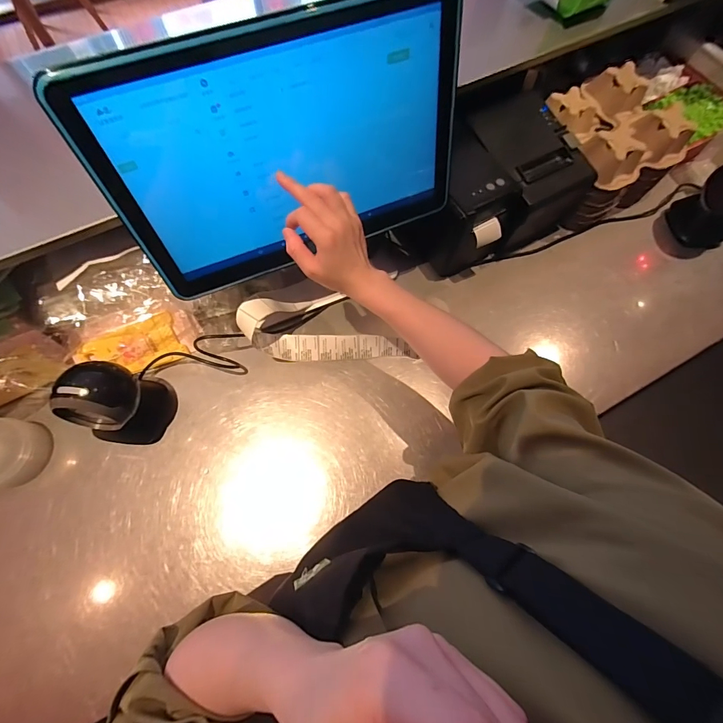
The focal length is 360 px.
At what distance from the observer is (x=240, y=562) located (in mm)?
481

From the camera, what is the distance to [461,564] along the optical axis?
24.2 cm

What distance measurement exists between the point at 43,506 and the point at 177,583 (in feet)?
0.716

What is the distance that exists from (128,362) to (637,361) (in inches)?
31.29

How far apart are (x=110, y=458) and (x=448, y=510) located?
0.485 m

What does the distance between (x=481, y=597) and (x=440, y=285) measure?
508mm

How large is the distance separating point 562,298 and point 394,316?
0.396 metres

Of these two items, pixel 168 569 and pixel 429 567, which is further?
pixel 168 569

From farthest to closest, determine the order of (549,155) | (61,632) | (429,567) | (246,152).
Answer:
(549,155), (61,632), (246,152), (429,567)

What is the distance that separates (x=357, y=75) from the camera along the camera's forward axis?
37.1 centimetres

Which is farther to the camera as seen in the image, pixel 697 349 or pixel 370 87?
pixel 697 349

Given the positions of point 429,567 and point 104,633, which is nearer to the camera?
point 429,567

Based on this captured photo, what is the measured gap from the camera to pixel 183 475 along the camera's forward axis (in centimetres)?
51.7

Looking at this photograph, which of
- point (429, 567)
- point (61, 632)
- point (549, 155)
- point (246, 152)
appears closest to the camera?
point (429, 567)

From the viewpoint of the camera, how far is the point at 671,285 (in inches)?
25.35

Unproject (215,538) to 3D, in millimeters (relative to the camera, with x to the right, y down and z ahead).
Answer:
(-197, 239, 493)

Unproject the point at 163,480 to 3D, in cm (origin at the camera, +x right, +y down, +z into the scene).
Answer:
(-27.9, 16.7, 51.4)

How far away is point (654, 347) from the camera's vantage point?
0.589m

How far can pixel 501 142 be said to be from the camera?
0.565m

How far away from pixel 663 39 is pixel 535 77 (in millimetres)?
394

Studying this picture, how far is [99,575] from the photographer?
470 mm

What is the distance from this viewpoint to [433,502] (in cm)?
32.7

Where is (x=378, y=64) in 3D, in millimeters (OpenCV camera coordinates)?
(18, -299, 367)
